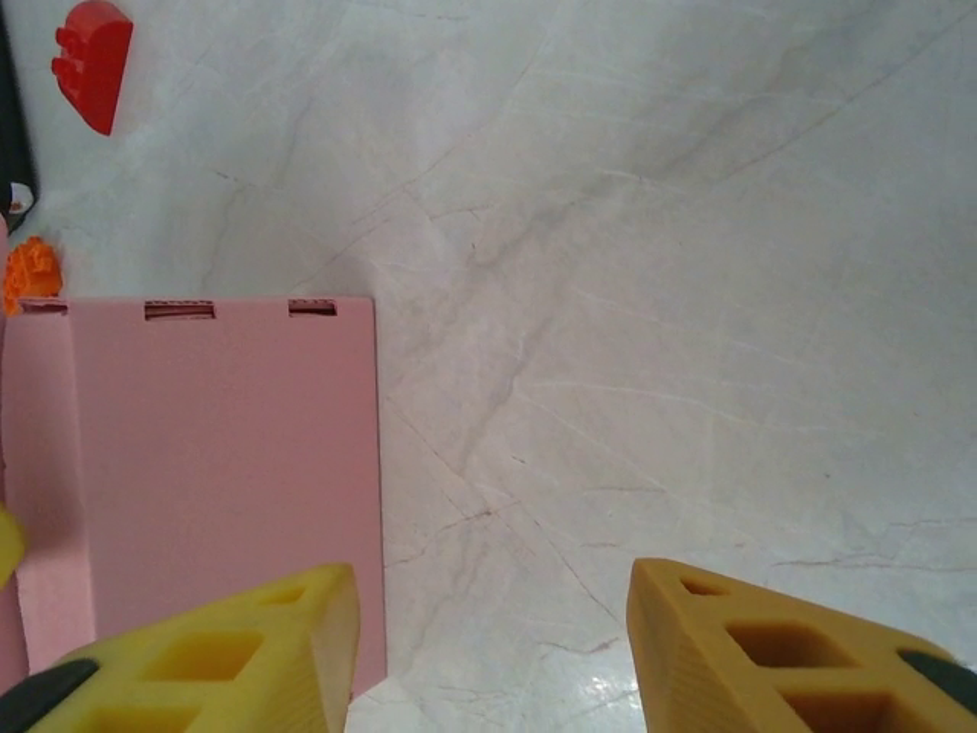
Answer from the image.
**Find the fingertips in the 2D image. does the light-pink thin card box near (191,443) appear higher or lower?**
Higher.

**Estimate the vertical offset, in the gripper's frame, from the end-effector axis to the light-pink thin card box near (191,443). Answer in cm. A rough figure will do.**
Down by 2 cm.

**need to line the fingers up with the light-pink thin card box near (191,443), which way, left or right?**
Left.

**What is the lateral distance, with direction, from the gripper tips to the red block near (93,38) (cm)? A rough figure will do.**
Left by 21 cm.

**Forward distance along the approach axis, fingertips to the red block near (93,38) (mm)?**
Approximately 287 mm.

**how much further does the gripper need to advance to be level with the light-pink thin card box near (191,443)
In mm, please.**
Approximately 74 mm.

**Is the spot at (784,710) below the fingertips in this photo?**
Yes.

